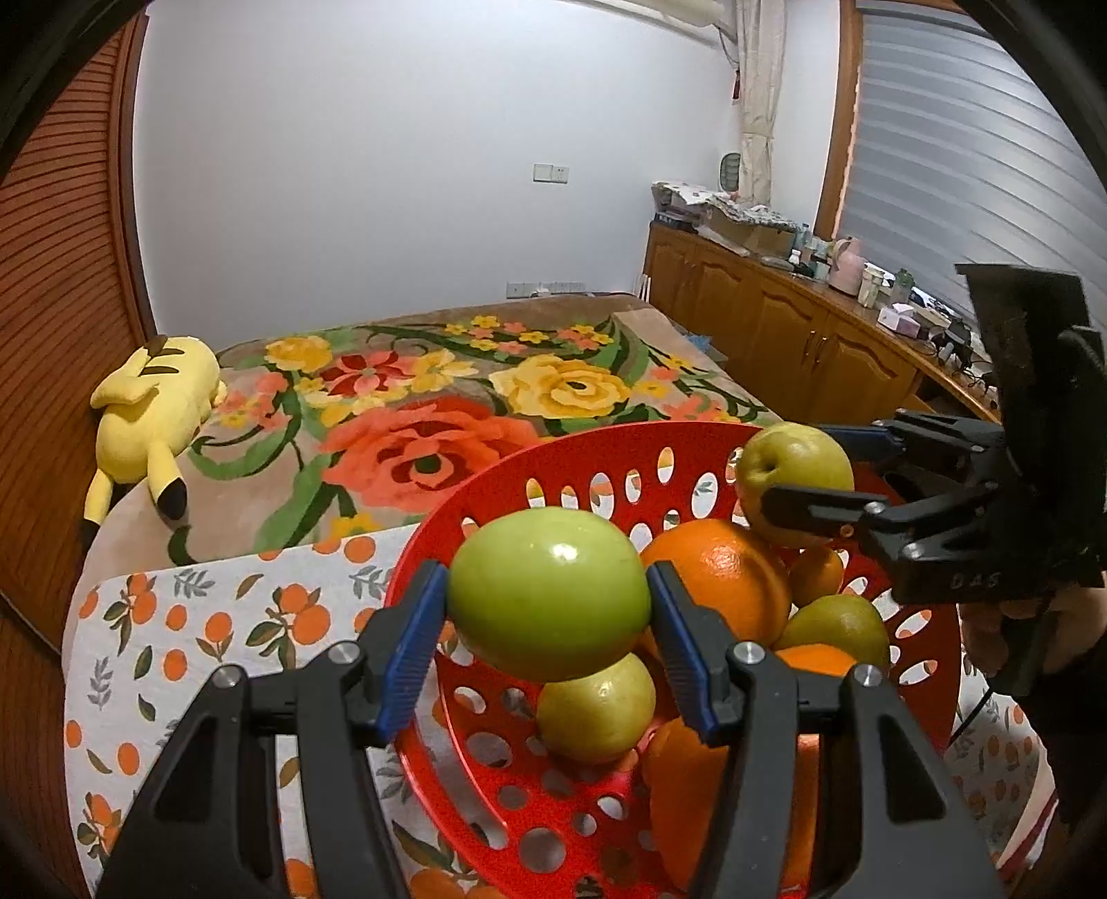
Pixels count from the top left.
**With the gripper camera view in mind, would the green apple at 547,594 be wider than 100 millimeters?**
no

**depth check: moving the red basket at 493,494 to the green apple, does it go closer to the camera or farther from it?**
closer

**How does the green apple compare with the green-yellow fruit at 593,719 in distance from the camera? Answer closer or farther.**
closer

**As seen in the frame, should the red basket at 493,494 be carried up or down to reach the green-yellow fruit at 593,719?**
down

